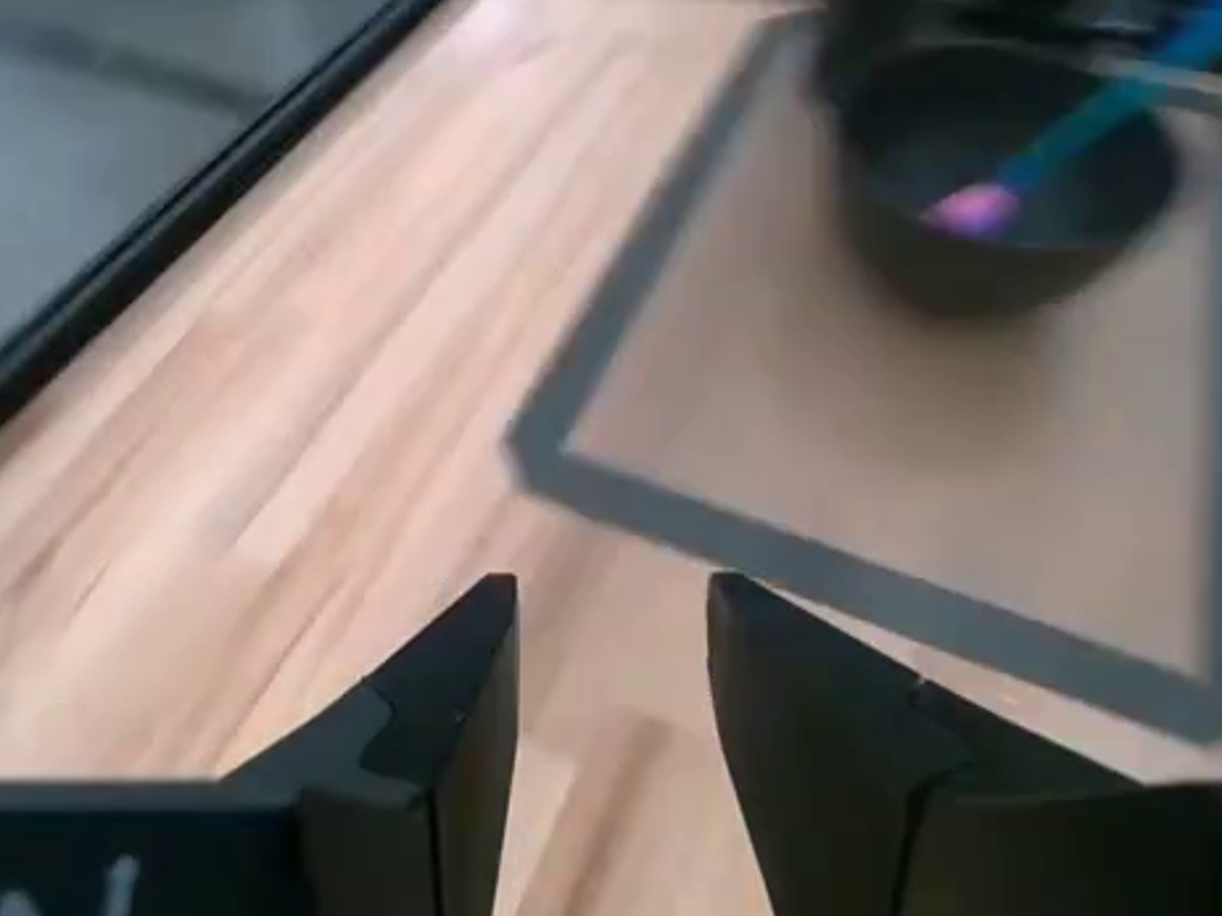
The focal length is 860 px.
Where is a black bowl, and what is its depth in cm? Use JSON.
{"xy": [946, 106], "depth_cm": 41.7}
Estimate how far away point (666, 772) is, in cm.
28.5
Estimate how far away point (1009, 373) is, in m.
0.382
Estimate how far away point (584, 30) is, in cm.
56.5
